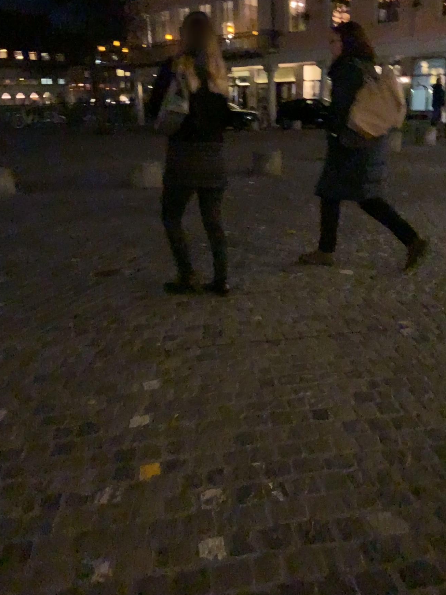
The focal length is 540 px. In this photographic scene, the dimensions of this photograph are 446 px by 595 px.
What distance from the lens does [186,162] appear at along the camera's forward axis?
10.7 feet

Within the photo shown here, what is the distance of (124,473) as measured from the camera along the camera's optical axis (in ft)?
6.38

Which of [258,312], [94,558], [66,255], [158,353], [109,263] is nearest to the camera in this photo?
[94,558]

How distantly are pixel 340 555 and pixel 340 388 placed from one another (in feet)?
3.06

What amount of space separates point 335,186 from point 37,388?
237cm

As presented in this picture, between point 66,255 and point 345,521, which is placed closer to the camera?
point 345,521

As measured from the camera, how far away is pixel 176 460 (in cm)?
199

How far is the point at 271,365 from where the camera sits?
263 centimetres

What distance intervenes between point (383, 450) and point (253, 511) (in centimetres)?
55

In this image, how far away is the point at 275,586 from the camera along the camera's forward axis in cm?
145

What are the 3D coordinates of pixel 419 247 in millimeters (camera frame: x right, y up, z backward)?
(1619, 410, -4463)

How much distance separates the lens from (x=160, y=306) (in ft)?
11.4

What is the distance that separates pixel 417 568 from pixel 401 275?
2.61 m

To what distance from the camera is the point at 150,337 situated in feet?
9.99

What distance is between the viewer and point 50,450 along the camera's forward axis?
2.12 metres

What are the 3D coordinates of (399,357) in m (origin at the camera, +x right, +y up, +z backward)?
(0.85, -0.29, -2.63)

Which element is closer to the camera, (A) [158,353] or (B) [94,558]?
(B) [94,558]

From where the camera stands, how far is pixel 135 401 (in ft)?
7.89

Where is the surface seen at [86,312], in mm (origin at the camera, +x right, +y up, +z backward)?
(-880, -92, -3511)

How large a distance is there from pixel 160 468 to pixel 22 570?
55 centimetres

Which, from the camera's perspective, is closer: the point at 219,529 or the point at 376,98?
the point at 219,529

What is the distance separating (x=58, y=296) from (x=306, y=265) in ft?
6.01

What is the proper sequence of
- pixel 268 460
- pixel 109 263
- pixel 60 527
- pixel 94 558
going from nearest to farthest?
1. pixel 94 558
2. pixel 60 527
3. pixel 268 460
4. pixel 109 263
